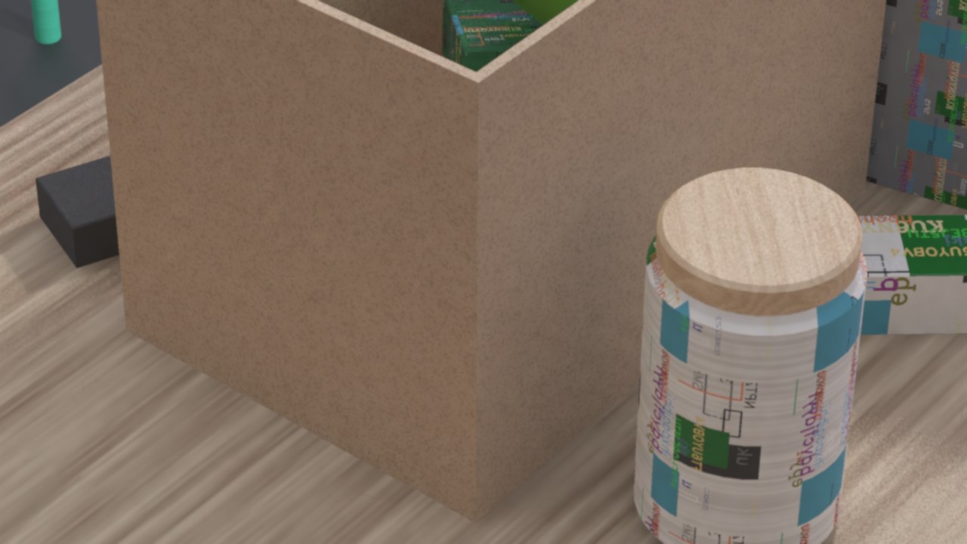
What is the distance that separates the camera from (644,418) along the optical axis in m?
1.143

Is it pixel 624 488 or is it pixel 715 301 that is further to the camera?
pixel 624 488

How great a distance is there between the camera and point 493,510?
1.185m

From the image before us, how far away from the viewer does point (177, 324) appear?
1247 mm

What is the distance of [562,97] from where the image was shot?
1.097 m

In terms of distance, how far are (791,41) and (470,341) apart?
0.221 m

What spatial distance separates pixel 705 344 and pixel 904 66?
0.287m

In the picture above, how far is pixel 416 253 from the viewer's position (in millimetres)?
1116

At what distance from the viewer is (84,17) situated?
3.116m

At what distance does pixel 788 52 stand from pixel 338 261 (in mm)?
230

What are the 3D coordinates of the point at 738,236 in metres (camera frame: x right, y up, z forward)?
(0.098, 0.013, 1.091)

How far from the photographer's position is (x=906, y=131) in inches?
52.80

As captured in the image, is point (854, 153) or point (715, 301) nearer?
point (715, 301)

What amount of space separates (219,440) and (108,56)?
6.74 inches

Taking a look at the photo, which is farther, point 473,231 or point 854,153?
point 854,153

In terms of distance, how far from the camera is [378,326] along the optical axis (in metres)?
1.155

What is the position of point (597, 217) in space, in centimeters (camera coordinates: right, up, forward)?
(4.6, 2.2, 115.9)
